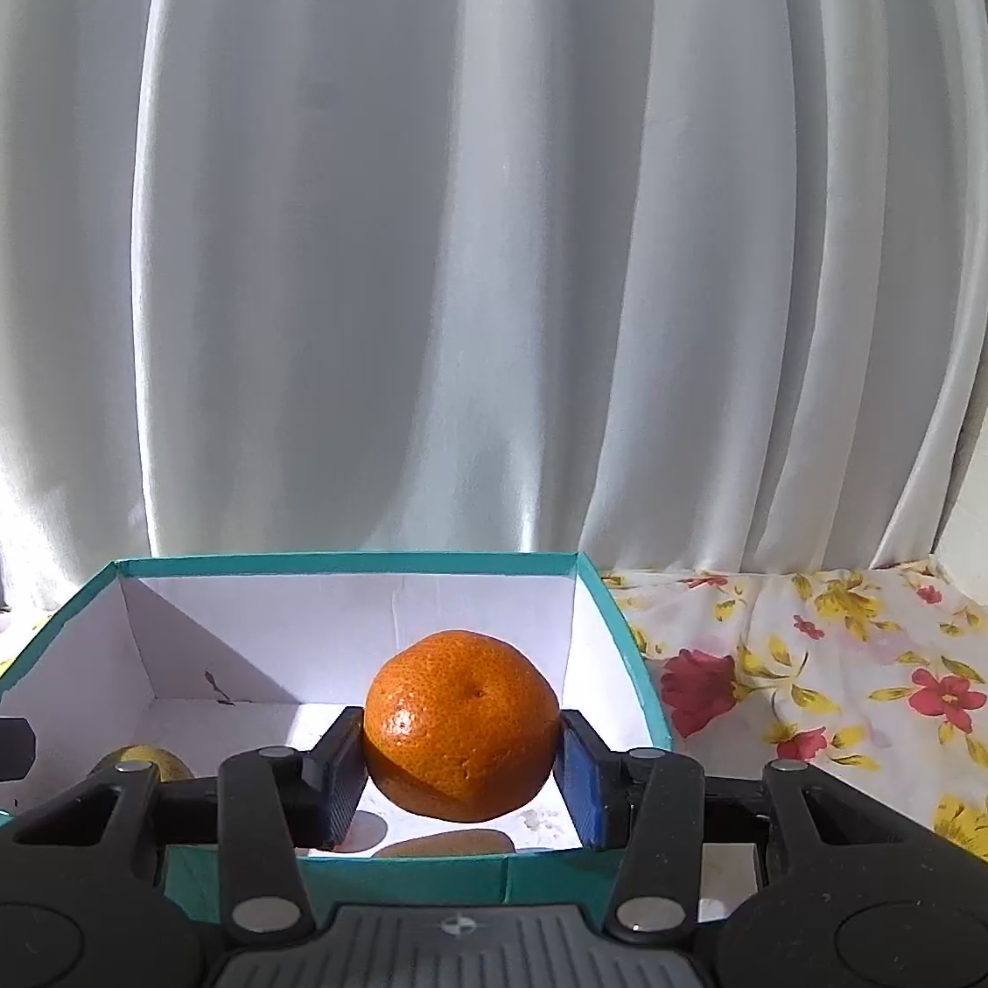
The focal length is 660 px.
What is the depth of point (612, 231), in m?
0.410
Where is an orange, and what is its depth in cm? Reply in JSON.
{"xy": [461, 721], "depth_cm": 12.4}
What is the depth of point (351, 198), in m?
0.389
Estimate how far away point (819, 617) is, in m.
0.489
